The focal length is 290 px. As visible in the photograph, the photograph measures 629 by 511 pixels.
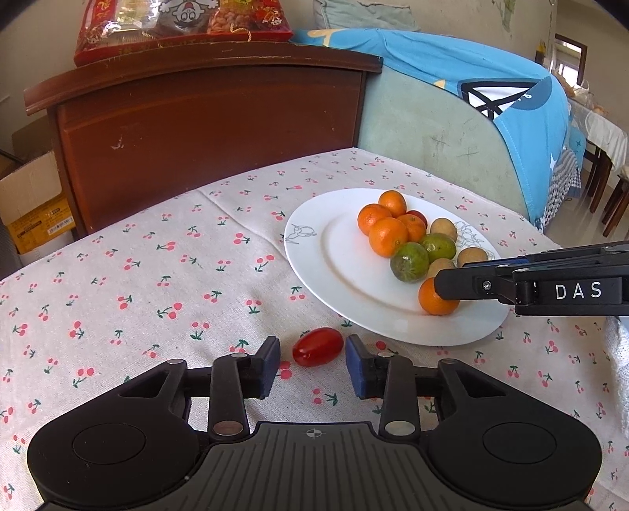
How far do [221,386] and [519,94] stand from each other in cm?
41.6

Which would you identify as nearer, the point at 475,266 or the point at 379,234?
the point at 475,266

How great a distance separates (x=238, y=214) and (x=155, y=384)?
21.6 centimetres

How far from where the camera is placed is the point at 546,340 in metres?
0.183

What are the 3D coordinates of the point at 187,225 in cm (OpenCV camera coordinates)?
(-12.0, -4.4, 25.4)

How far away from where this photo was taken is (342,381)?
158 mm

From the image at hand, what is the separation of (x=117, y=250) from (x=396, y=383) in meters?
0.248

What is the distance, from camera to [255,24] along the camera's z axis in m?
0.380

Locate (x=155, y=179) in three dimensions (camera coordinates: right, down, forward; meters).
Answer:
(-0.182, -0.105, 0.287)

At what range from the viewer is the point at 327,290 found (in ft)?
0.628

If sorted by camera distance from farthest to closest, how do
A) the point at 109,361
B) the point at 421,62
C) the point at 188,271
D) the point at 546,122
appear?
the point at 421,62 > the point at 546,122 > the point at 188,271 > the point at 109,361

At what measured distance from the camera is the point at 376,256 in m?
0.238

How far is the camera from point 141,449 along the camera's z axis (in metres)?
0.047

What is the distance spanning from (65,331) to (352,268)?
224 millimetres

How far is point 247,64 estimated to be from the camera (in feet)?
0.889

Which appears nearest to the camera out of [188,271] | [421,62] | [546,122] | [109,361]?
[109,361]

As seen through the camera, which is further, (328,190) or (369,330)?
(328,190)

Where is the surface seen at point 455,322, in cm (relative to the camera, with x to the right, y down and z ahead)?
(9.6, 3.4, 18.4)

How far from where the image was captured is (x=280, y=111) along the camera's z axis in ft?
1.129

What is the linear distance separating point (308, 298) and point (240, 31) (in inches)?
18.87

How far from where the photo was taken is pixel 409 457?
0.165 ft

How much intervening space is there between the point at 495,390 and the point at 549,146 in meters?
0.358

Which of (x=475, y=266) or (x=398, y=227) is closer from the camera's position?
(x=475, y=266)
